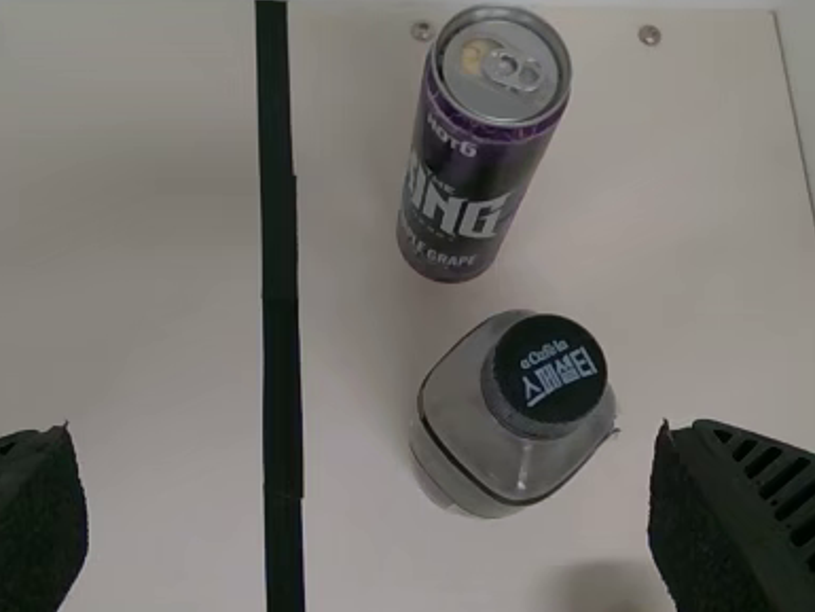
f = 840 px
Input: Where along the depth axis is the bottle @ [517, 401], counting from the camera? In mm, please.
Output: 269 millimetres
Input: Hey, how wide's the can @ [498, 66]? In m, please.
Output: 0.054 metres
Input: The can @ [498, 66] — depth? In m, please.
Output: 0.315 metres
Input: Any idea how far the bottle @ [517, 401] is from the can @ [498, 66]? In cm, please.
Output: 13.5 centimetres
